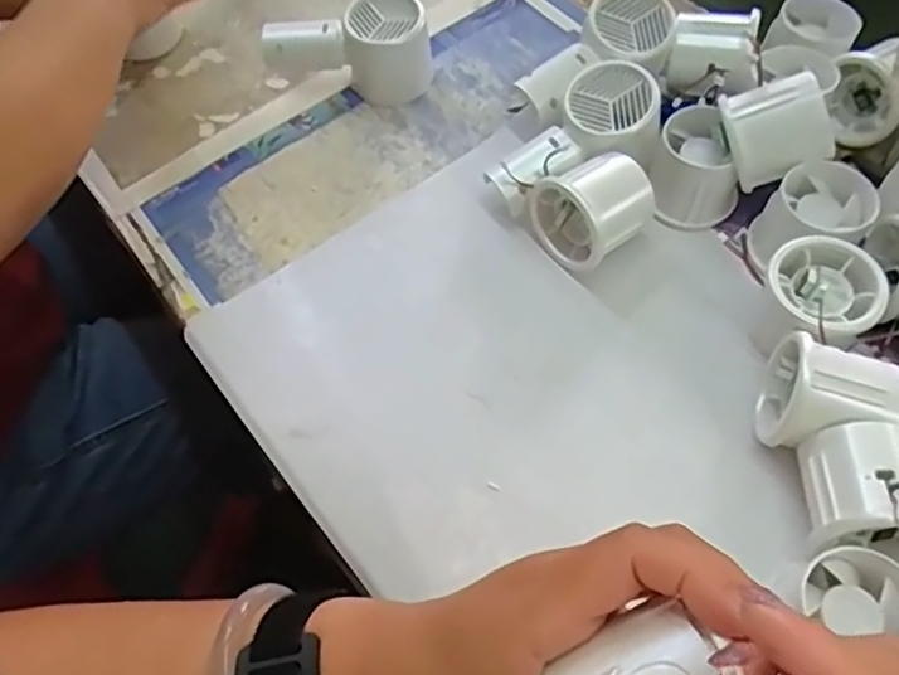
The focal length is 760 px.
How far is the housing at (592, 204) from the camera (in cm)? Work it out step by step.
Opposite edges: (537, 237), (653, 190)
Physical span ≈ 7.4 cm
Span in the image = √((653 - 537)² + (237 - 190)²) = 125 px
Distance from the camera = focal length × physical span / span in the image = 760 × 7.4 / 125 = 45.0 cm
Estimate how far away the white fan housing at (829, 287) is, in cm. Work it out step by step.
Opposite edges: (763, 295), (889, 295)
Physical span ≈ 6.7 cm
Span in the image = 889 - 763 = 126 px
Distance from the camera = focal length × physical span / span in the image = 760 × 6.7 / 126 = 40.4 cm
